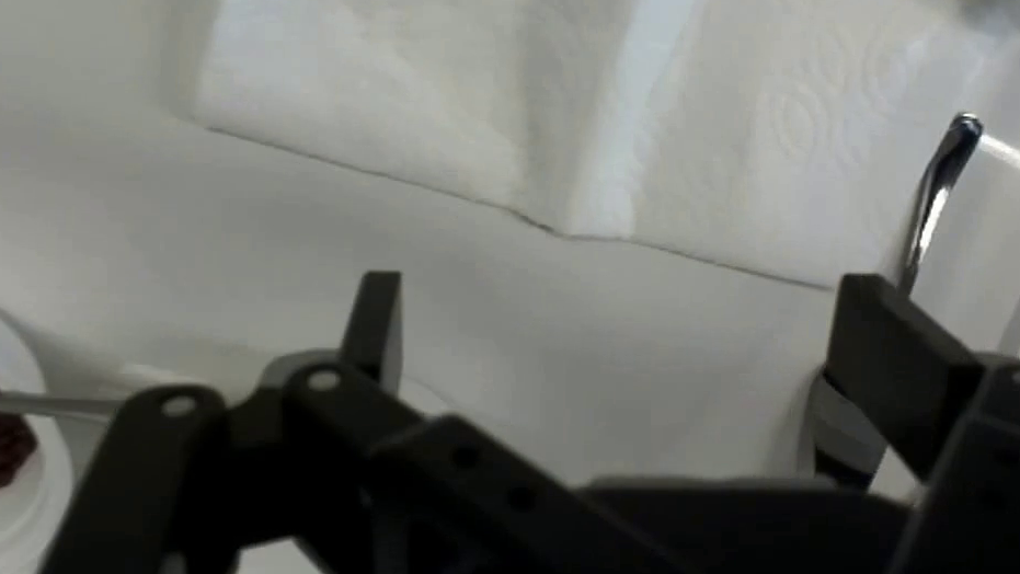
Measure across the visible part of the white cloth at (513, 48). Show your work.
Physical span: about 28.8 cm
Opposite edges: (211, 48), (996, 48)
Apparent span = 996 - 211 = 785 px
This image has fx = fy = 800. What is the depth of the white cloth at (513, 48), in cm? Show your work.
Distance = focal length * physical span / apparent span = 800 * 28.8 / 785 = 29.4 cm
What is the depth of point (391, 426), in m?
0.101
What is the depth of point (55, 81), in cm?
28.0
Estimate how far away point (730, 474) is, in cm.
41.3
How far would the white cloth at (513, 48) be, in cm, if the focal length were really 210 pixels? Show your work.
Distance = focal length * physical span / apparent span = 210 * 28.8 / 785 = 7.7 cm
